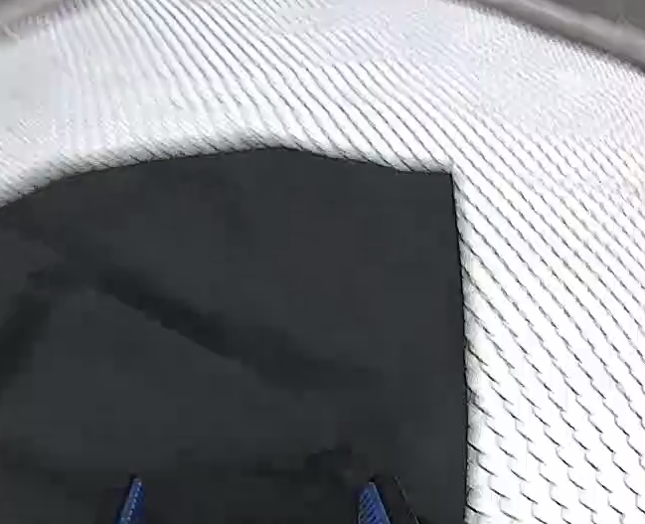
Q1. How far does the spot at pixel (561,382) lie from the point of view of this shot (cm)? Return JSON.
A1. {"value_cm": 22.8}

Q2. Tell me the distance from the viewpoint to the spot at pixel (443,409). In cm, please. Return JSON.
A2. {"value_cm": 20.3}

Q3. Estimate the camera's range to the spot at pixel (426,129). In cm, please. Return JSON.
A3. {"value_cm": 35.2}

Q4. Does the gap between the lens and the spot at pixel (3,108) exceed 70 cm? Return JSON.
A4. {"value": false}

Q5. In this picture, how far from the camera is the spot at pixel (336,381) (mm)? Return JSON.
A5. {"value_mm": 208}

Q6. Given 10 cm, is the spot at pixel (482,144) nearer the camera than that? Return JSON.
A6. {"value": false}

